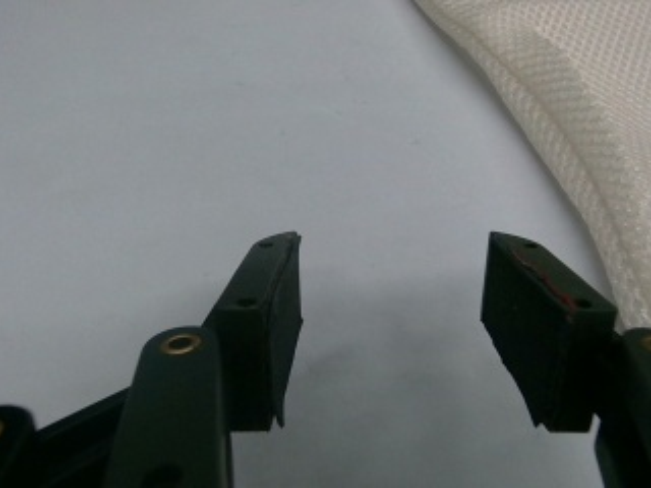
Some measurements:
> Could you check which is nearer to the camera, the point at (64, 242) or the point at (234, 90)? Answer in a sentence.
The point at (64, 242) is closer to the camera.
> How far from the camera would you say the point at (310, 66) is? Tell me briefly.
Close to 201 mm.
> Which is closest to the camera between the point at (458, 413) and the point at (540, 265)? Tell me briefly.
Closer: the point at (540, 265)
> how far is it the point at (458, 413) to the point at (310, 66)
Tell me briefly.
approx 159 mm
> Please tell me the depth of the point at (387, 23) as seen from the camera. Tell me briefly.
About 224 mm.
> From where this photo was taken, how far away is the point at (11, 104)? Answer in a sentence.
The point at (11, 104) sits about 186 mm away.
